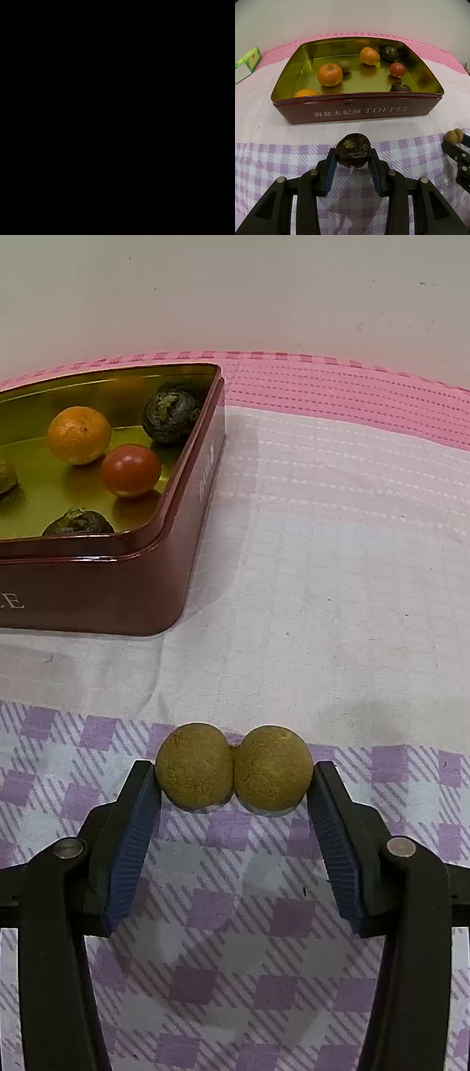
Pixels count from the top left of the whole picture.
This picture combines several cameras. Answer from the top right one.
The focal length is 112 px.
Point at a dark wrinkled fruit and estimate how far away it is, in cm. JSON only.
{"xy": [352, 149], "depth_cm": 10.5}
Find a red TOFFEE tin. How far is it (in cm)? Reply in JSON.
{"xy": [361, 113], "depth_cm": 13.5}
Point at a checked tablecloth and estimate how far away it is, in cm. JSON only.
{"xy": [261, 162], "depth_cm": 11.4}
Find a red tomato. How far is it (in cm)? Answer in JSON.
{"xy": [397, 69], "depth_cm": 17.3}
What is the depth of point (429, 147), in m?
0.129
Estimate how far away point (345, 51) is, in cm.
21.9
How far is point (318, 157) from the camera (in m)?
0.125
